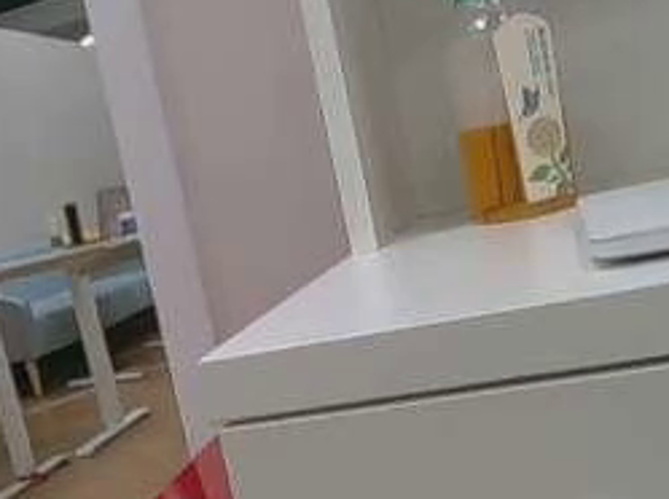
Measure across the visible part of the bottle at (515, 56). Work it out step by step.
Physical span ≈ 6.3 cm
Edge pixels: (449, 67), (553, 51)
Apparent span = √((553 - 449)² + (67 - 51)²) = 105 px
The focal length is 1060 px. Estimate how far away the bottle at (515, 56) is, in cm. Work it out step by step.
Distance = focal length × physical span / apparent span = 1060 × 6.3 / 105 = 63.6 cm
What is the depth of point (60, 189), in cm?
643.1
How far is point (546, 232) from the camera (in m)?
0.583
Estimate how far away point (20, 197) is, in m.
6.031
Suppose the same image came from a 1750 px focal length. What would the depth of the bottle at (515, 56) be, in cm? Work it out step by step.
Distance = focal length × physical span / apparent span = 1750 × 6.3 / 105 = 105.0 cm
